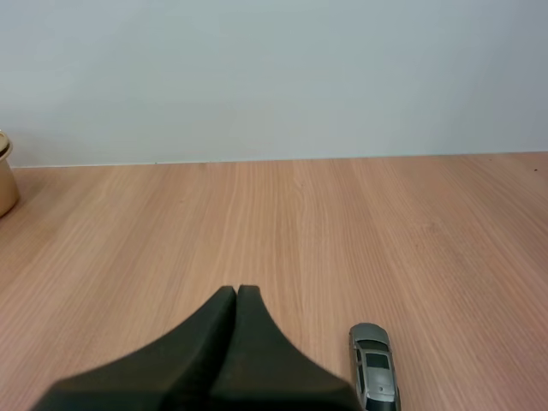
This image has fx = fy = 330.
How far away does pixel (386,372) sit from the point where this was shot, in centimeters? 19.8 centimeters
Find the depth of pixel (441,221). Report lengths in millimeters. 354 millimeters
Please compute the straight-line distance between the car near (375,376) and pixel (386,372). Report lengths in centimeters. 0.7 centimeters
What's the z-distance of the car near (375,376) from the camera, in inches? 7.7 inches
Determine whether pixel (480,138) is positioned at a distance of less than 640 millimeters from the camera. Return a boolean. true
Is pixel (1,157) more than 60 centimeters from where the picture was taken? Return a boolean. false
